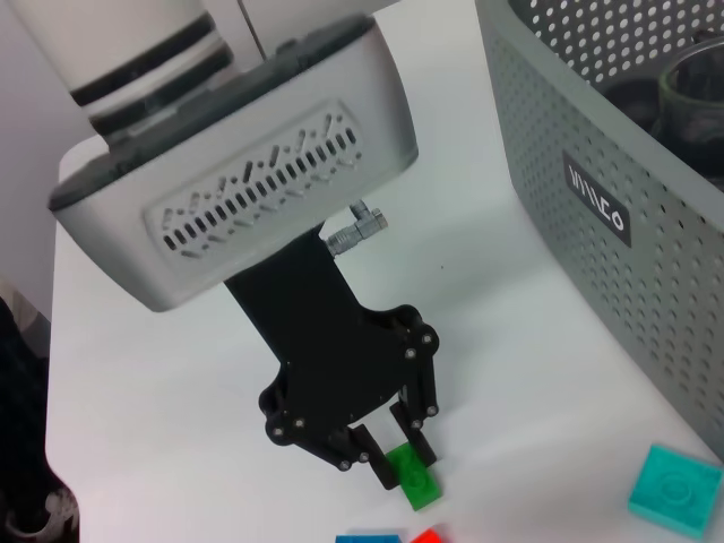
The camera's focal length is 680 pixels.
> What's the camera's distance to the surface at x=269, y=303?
around 25.3 cm
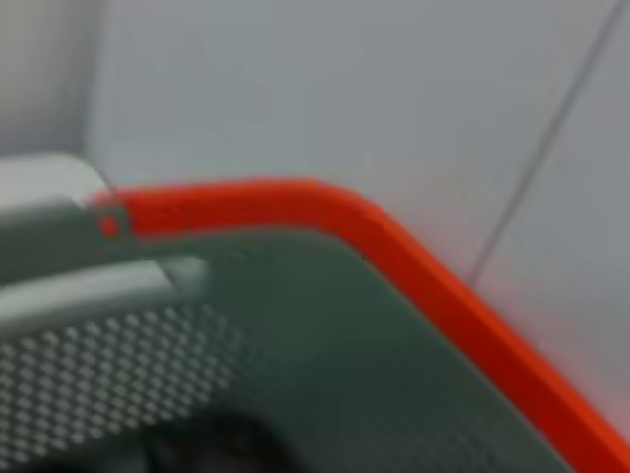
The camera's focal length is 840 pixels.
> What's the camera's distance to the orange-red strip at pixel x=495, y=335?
around 36.0 cm
